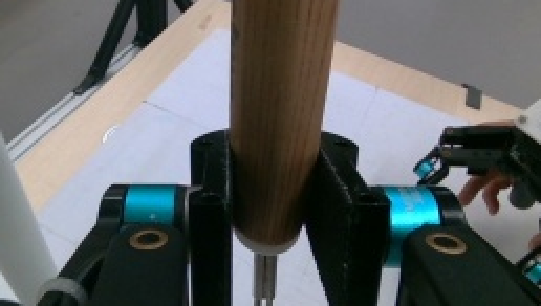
From the lens, the wooden handle at (288, 55) is about 3.1 inches away.
From the wooden handle at (288, 55) to the spot at pixel (466, 252) it is 1.6 inches.
The photo places the spot at pixel (51, 246) at a depth of 16.3 inches.
Ranking the spot at pixel (502, 19) and the spot at pixel (214, 120) by depth, the farther comes out as the spot at pixel (502, 19).
In this photo, of the spot at pixel (87, 219) and the spot at pixel (137, 275), the more distant one is the spot at pixel (87, 219).
